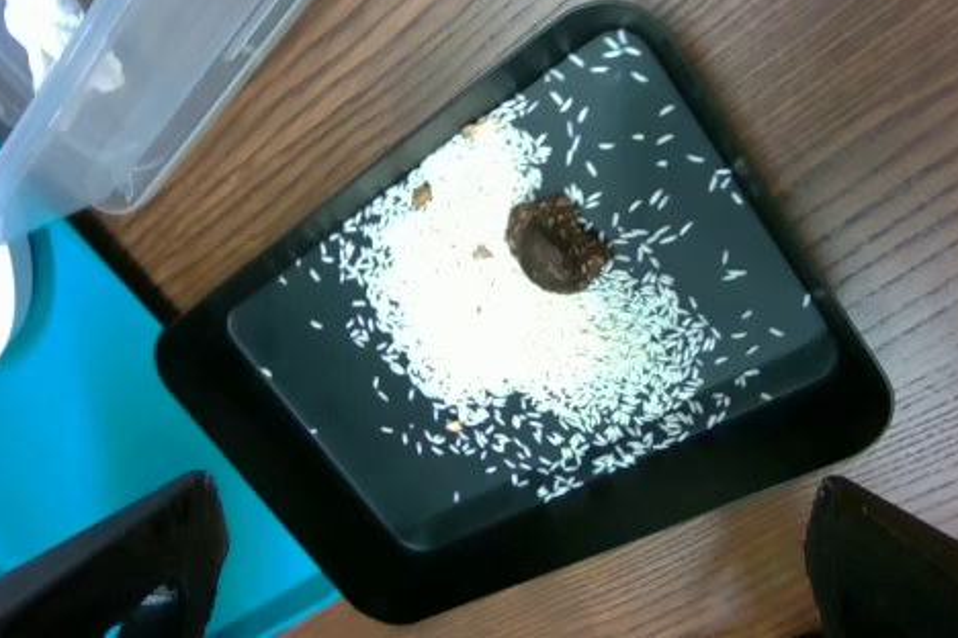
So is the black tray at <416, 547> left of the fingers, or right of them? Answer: Left!
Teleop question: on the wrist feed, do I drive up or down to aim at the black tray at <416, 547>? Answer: I'd say down.
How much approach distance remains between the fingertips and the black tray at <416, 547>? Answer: 19 cm.
